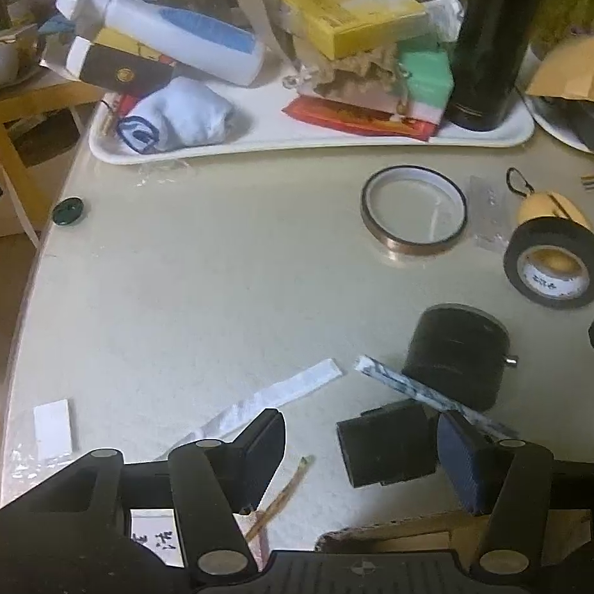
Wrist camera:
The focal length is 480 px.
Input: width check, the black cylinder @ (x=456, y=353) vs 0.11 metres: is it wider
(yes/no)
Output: no
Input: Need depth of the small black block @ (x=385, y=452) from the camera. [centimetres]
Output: approximately 23.7 centimetres
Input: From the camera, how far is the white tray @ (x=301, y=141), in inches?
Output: approximately 15.1 inches
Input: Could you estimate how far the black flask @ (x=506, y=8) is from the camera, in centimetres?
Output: approximately 32.4 centimetres
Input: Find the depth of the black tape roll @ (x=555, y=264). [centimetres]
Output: approximately 32.4 centimetres
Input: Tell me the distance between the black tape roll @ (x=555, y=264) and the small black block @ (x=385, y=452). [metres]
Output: approximately 0.188 metres
